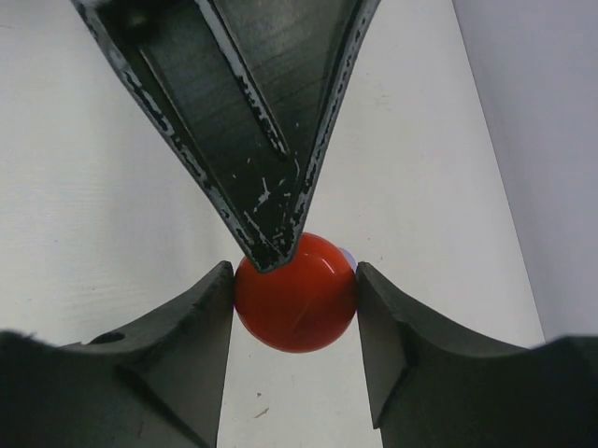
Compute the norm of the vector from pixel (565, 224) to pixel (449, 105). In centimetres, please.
~25.0cm
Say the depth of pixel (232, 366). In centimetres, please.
~32.8cm
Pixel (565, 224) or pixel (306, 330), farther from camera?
Pixel (565, 224)
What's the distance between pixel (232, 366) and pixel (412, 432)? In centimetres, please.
~27.6cm
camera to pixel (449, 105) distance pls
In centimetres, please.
~57.6cm
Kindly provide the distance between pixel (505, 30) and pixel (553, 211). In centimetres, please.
~31.5cm
